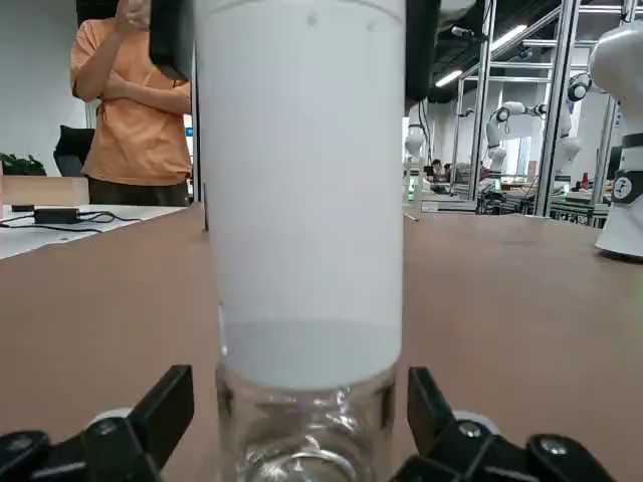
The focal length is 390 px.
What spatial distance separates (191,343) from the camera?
297 mm

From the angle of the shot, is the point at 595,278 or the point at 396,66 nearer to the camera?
the point at 396,66

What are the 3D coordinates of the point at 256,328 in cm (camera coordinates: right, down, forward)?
(-1.8, 2.2, 10.6)

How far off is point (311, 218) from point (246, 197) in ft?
0.057

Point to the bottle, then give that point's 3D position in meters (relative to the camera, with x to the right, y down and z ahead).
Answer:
(306, 427), at (-0.005, 0.052, 0.111)

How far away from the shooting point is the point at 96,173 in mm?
1456

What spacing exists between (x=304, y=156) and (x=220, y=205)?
27 mm

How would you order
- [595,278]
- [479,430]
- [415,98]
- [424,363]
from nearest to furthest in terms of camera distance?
1. [479,430]
2. [415,98]
3. [424,363]
4. [595,278]

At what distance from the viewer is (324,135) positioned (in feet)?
0.308

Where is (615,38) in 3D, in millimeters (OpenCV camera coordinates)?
(484, -345, 641)

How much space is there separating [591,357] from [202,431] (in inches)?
11.16

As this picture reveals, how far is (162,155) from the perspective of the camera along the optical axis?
5.044ft

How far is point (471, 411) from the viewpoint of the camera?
0.732 ft

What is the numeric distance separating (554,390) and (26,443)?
0.272 metres

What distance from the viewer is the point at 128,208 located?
1246 mm

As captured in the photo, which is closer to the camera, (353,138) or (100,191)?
(353,138)

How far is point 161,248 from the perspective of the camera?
0.634 metres

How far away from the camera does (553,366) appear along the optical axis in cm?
28.0
